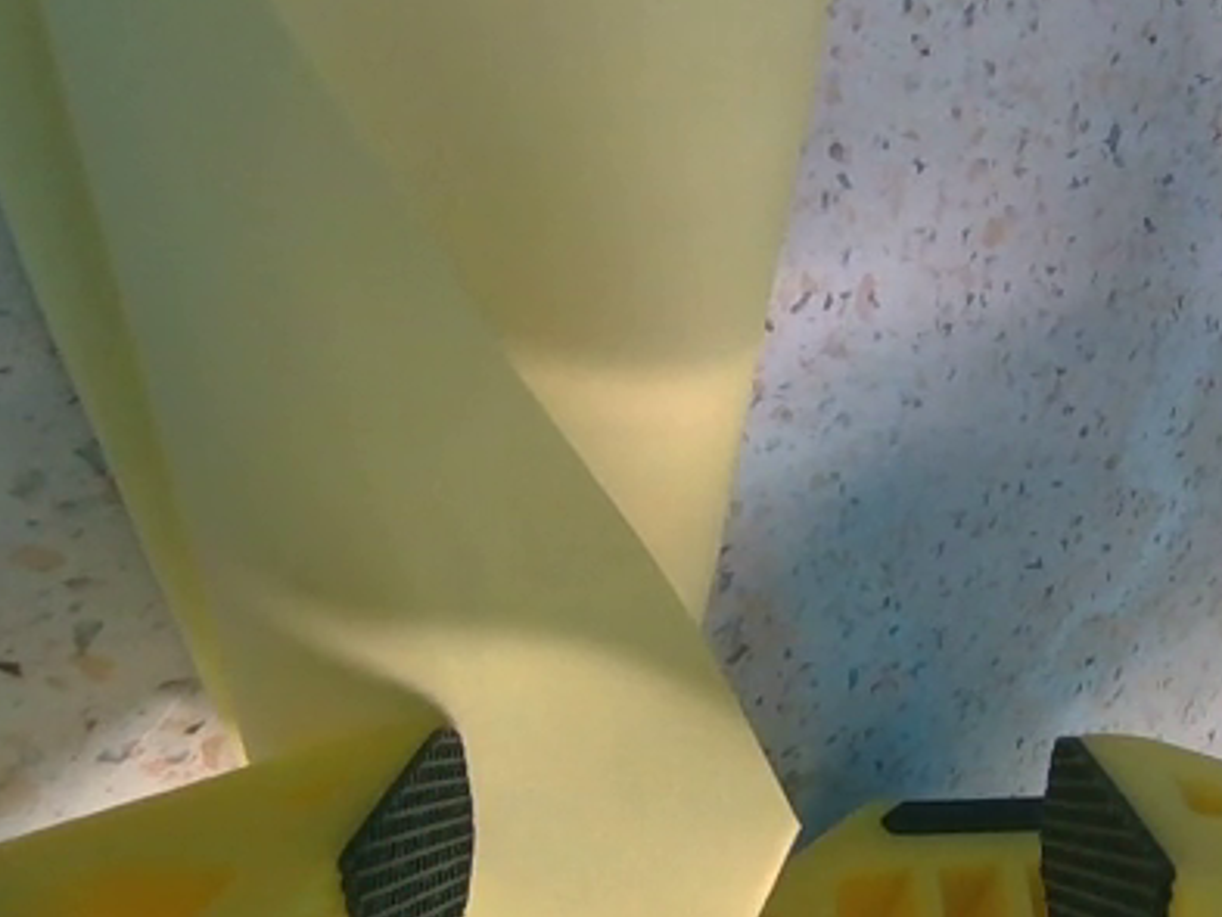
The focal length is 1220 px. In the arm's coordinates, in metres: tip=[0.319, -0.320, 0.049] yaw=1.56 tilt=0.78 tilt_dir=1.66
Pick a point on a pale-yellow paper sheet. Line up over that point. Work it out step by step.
Pale-yellow paper sheet: at (384, 104)
Where the gripper would land: (606, 675)
Error right in the image ≈ -0.006 m
Error up in the image ≈ 0.049 m
Image right, in the arm's axes = (cos(yaw), sin(yaw)) = (cos(1.56), sin(1.56)) = (0.011, 1.000)
Image up, in the arm's axes = (-sin(yaw), cos(yaw)) = (-1.000, 0.011)
Move = error right × image right + error up × image up = -0.006 × (0.011, 1.000) + 0.049 × (-1.000, 0.011) = (-0.049, -0.005) m
Goal = tip + move = (0.319, -0.320) + (-0.049, -0.005) = (0.270, -0.325) m
Length of the move = √((-0.049)² + (-0.005)²) = 0.049 m
Lined up already (within 0.02 m)? 0.049 ≥ 0.02, so no
